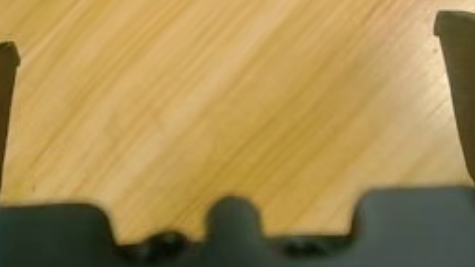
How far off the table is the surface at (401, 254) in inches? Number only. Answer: 8.9
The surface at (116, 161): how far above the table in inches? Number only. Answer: 0.0
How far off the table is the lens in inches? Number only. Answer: 11.1
